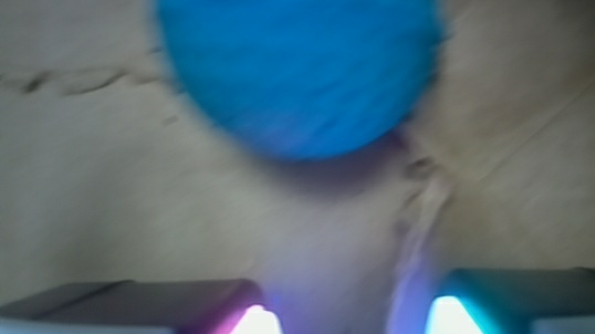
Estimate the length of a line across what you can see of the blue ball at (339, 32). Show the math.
Real span ≈ 3.3 cm
Opposite edges: (163, 32), (441, 32)
Apparent span = 441 − 163 = 278 px
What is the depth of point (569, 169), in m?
0.07
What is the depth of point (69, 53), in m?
0.07
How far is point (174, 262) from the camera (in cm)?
6.8
